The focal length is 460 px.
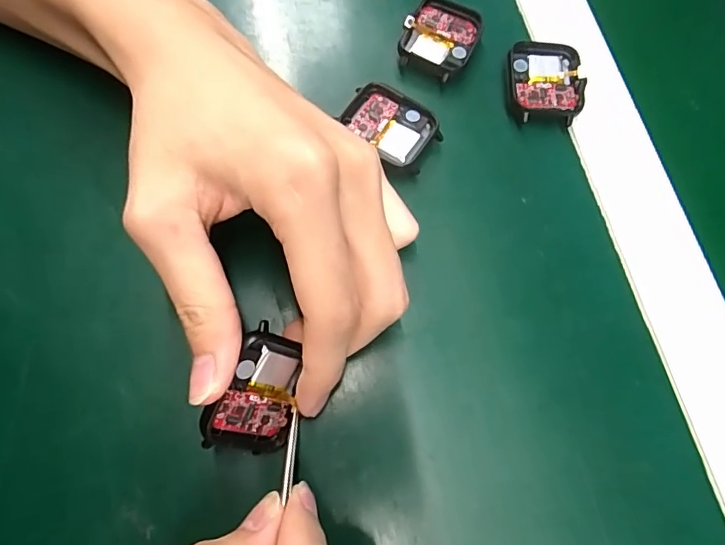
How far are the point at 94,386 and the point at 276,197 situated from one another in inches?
4.66

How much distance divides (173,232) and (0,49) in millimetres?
181

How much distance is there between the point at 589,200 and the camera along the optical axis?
8.93 inches

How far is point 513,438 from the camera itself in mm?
191

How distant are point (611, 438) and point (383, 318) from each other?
0.369ft

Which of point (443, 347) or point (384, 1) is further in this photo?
point (384, 1)

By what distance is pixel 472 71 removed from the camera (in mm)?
241

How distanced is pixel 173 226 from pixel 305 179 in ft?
0.17

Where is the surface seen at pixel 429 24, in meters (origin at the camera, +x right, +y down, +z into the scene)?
(0.036, -0.131, 0.245)

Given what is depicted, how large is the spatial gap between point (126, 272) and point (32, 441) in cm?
7.5

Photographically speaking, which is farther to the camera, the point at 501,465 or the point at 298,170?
the point at 501,465

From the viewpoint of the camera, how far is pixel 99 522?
0.578 feet

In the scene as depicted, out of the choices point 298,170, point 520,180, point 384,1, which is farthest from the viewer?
point 384,1

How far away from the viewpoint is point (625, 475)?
18.9cm

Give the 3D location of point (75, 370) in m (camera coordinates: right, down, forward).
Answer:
(-0.119, 0.040, 0.191)

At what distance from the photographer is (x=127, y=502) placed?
0.585ft

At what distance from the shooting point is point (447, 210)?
22.0 cm

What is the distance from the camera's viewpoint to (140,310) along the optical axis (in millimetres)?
200

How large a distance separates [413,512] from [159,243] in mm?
137

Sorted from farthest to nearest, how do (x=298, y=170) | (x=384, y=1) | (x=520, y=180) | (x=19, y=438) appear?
1. (x=384, y=1)
2. (x=520, y=180)
3. (x=19, y=438)
4. (x=298, y=170)

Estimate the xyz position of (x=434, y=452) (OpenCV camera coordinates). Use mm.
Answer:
(29, 73, 188)

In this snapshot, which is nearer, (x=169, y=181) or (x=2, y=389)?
(x=169, y=181)

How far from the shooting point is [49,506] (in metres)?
0.18
